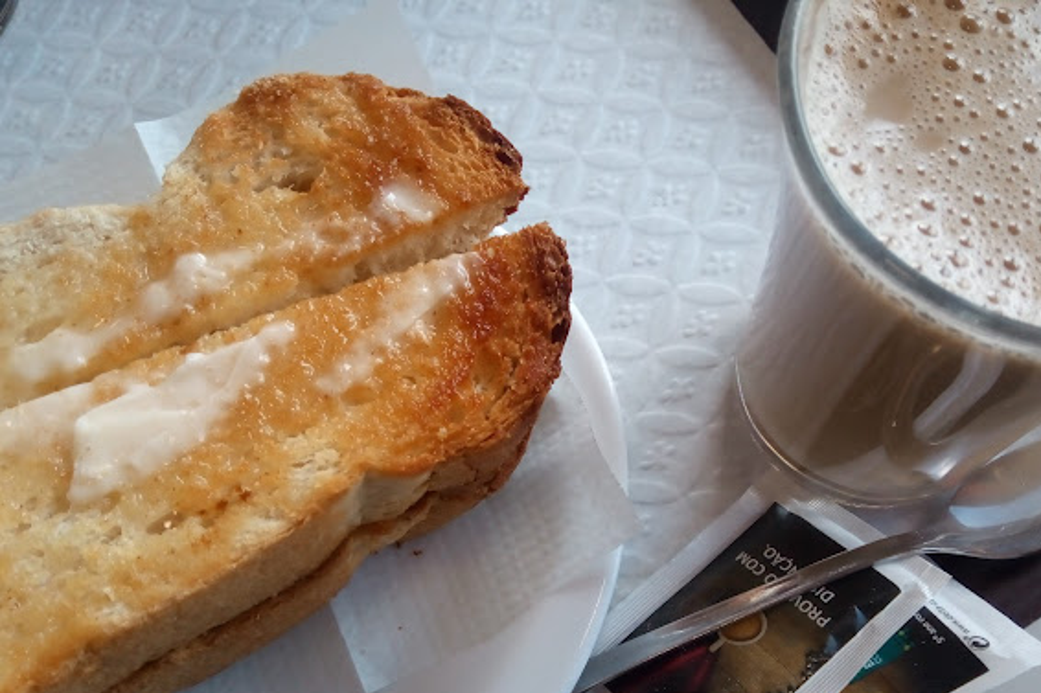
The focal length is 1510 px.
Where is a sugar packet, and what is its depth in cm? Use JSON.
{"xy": [793, 658], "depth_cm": 29.3}
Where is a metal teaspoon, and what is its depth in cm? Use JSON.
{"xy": [959, 528], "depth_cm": 30.8}
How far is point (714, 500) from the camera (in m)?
0.32
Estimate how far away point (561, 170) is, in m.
0.35
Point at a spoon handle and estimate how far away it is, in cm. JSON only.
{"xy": [742, 609], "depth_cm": 29.6}
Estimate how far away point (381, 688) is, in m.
0.28
